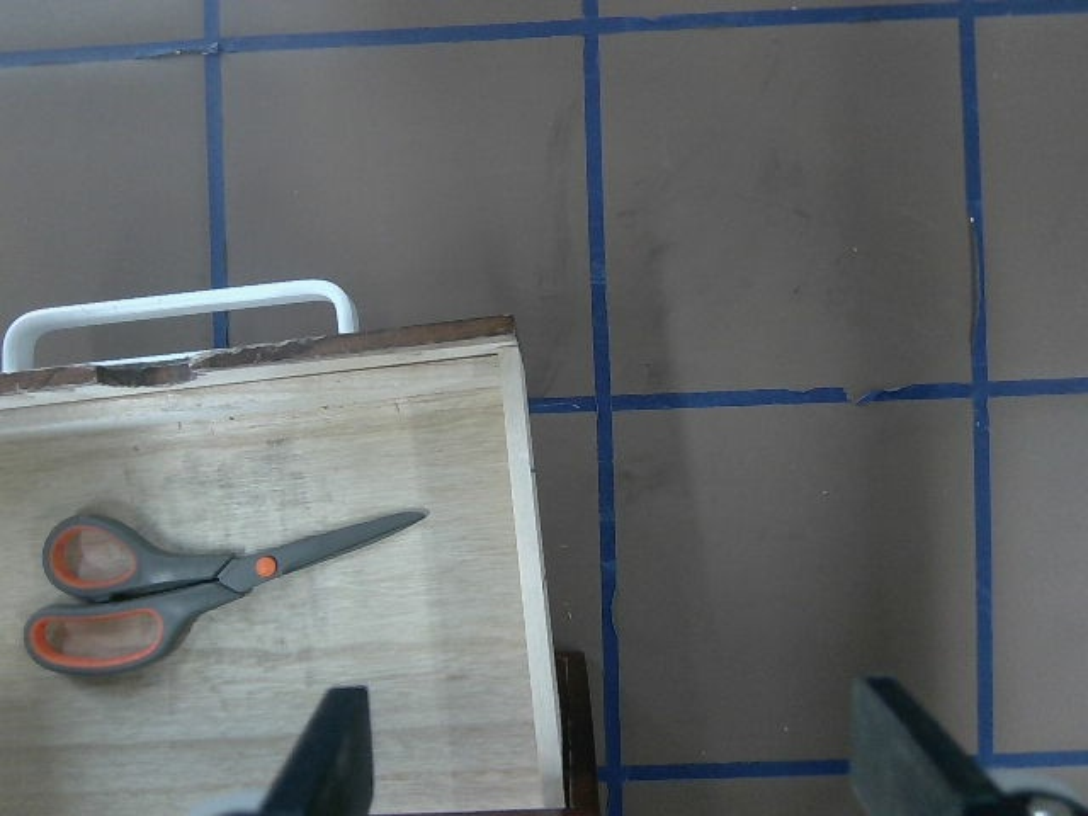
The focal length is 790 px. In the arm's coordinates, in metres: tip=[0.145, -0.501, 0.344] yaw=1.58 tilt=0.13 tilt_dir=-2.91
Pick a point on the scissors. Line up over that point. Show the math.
Scissors: pixel (145, 590)
Spot straight below the gripper: (585, 517)
Gap right in the picture: about -0.219 m
Gap up in the picture: about -0.019 m
Picture right, in the arm's axes = (cos(yaw), sin(yaw)) = (cos(1.58), sin(1.58)) = (-0.009, 1.000)
Picture up, in the arm's axes = (-sin(yaw), cos(yaw)) = (-1.000, -0.009)
Move = gap right * picture right + gap up * picture up = -0.219 * (-0.009, 1.000) + (-0.019) * (-1.000, -0.009) = (0.021, -0.219) m
New position = tip + move = (0.145, -0.501) + (0.021, -0.219) = (0.166, -0.720) m
Distance to move = sqrt(0.021^2 + (-0.219)^2) = 0.220 m
Lined up before moving (within 0.02 m)? 0.220 >= 0.02, so no
